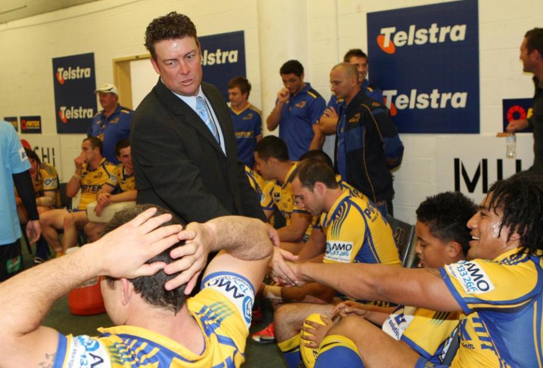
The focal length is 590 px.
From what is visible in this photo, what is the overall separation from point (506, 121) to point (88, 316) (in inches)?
147

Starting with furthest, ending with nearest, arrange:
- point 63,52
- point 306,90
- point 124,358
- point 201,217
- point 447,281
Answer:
1. point 63,52
2. point 306,90
3. point 201,217
4. point 447,281
5. point 124,358

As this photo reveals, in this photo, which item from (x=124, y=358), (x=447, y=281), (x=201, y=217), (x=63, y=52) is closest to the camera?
(x=124, y=358)

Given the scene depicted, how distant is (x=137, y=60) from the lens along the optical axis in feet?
27.5

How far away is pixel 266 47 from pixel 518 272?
4.69 metres

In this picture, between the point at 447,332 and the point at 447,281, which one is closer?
the point at 447,281

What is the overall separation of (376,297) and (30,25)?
9730 mm

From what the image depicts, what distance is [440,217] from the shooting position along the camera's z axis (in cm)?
262

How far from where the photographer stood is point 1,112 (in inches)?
436

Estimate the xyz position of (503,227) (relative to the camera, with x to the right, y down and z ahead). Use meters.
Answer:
(0.75, 0.14, 1.93)

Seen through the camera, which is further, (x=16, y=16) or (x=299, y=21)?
(x=16, y=16)

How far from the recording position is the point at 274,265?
7.34 ft

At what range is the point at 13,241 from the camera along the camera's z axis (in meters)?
3.63

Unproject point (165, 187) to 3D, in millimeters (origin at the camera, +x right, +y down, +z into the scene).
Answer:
(-412, 15, 2311)

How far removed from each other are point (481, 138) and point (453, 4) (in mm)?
1148

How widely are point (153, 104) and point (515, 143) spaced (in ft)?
10.9

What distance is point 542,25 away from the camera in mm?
4586

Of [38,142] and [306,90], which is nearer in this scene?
[306,90]

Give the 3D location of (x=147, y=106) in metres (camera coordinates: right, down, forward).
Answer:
(-0.51, -0.32, 2.43)

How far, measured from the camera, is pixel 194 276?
4.39 ft

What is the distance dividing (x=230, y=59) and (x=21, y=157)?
372cm

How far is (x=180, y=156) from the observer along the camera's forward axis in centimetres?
234

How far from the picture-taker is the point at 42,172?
6.86 metres
